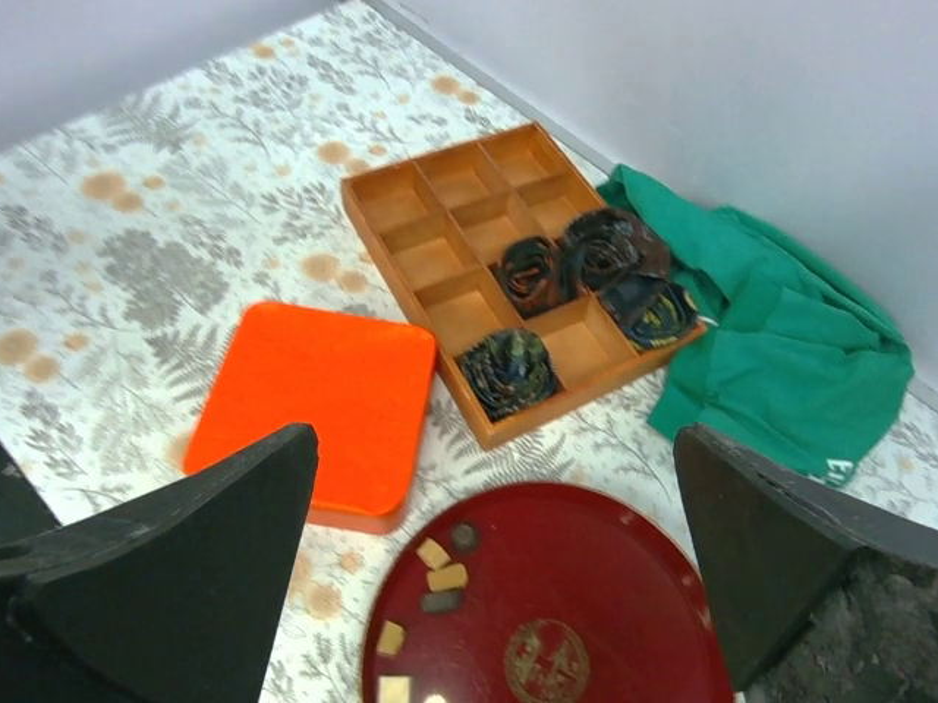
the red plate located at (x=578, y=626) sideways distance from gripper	right by 6.7 cm
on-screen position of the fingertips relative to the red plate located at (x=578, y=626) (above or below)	above
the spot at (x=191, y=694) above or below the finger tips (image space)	below
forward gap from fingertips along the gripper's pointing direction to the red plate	8.8 cm
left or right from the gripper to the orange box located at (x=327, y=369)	left
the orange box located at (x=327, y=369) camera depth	57.0 cm
